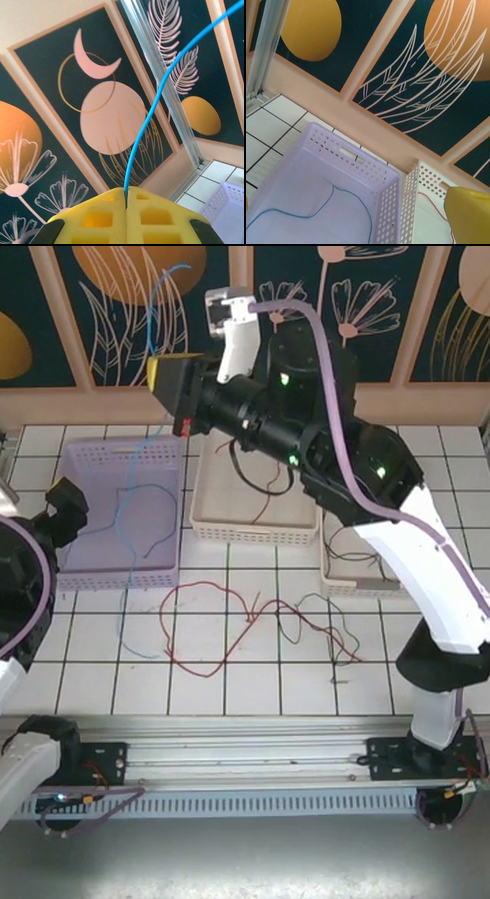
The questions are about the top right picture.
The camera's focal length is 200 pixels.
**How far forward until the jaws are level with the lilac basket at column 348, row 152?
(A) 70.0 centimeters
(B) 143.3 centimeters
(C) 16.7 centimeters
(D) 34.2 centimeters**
D

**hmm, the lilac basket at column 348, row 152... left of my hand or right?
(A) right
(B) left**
A

